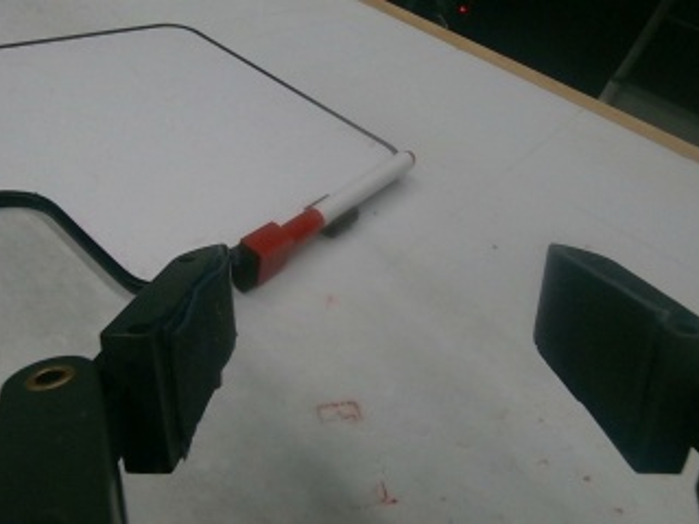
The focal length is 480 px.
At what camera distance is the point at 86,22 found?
12.07 inches

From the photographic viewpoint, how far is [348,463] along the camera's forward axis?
138 millimetres

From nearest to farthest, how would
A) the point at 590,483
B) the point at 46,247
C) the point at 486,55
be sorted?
the point at 590,483 < the point at 46,247 < the point at 486,55

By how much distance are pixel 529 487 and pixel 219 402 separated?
0.10 meters

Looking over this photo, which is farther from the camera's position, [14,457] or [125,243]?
[125,243]

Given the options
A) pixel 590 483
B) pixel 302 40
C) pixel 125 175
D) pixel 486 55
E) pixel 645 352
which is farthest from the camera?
pixel 486 55

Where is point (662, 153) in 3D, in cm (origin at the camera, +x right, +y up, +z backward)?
(23.4, 8.1, -35.2)

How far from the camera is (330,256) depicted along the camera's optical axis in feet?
0.65

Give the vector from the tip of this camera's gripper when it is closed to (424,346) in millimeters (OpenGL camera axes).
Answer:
(19, -25, -64)

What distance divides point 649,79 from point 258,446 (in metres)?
1.69

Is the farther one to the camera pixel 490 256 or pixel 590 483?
pixel 490 256

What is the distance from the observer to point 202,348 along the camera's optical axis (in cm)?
8.2

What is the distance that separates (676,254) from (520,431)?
0.553ft

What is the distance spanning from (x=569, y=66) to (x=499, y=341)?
1.69 m

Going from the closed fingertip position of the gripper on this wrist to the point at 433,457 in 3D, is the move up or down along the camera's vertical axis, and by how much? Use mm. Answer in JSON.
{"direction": "down", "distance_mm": 53}

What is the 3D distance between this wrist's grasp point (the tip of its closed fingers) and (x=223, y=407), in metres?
0.07

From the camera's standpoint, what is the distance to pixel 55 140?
0.691ft

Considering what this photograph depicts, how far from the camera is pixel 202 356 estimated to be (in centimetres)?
8.2

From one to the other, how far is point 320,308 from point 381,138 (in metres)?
0.14

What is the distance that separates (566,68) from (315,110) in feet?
5.25

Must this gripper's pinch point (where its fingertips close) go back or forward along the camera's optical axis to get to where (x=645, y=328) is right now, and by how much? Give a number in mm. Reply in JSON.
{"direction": "back", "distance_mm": 40}

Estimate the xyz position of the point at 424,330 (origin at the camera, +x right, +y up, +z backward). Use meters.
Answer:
(0.029, -0.026, -0.181)

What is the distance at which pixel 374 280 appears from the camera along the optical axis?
0.638 ft

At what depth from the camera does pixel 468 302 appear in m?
0.20

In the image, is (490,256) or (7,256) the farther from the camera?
(490,256)

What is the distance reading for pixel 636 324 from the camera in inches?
2.90

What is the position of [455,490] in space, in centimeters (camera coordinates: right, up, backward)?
(3.1, -6.7, -13.9)
